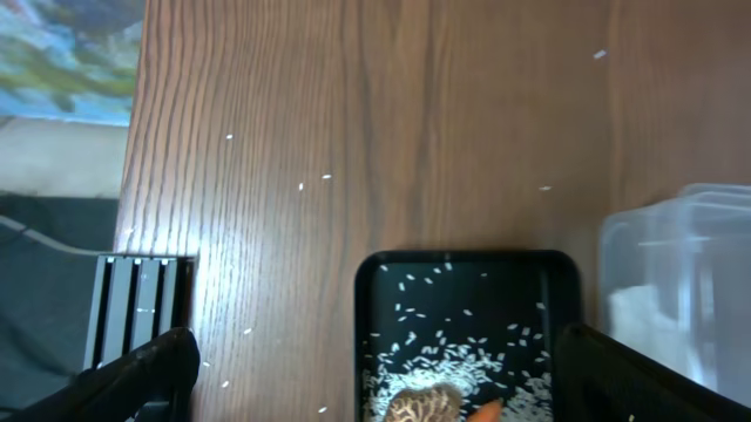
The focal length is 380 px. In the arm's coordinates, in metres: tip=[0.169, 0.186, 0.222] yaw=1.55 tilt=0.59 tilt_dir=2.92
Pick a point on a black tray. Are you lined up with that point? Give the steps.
Black tray: at (514, 287)
Spot straight below the gripper: (339, 283)
Gap right in the image ≈ 0.156 m
Gap up in the image ≈ -0.004 m
Image right, in the arm's axes = (cos(yaw), sin(yaw)) = (cos(1.55), sin(1.55)) = (0.021, 1.000)
Image up, in the arm's axes = (-sin(yaw), cos(yaw)) = (-1.000, 0.021)
Move = gap right × image right + gap up × image up = 0.156 × (0.021, 1.000) + (-0.004) × (-1.000, 0.021) = (0.007, 0.156) m
New position = tip + move = (0.169, 0.186) + (0.007, 0.156) = (0.176, 0.342) m
Length of the move = √(0.007² + 0.156²) = 0.156 m
Lined up (within 0.02 m)? 0.156 ≥ 0.02, so no
